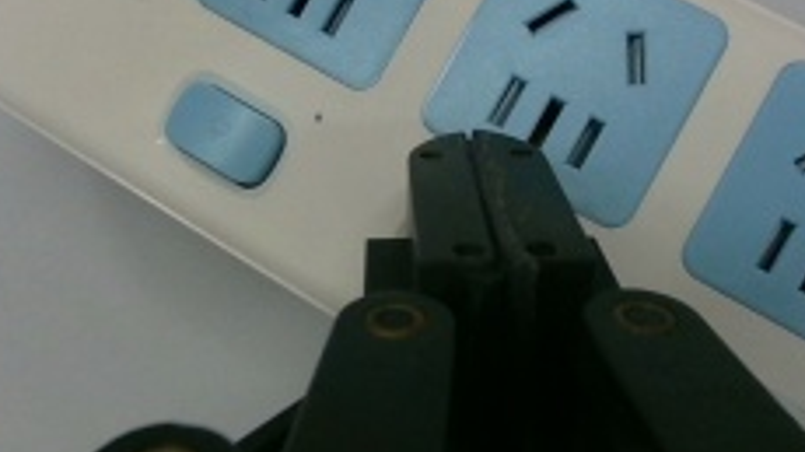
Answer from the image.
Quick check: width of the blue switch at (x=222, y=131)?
Around 1 cm.
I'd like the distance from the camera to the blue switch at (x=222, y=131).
Around 12 cm.
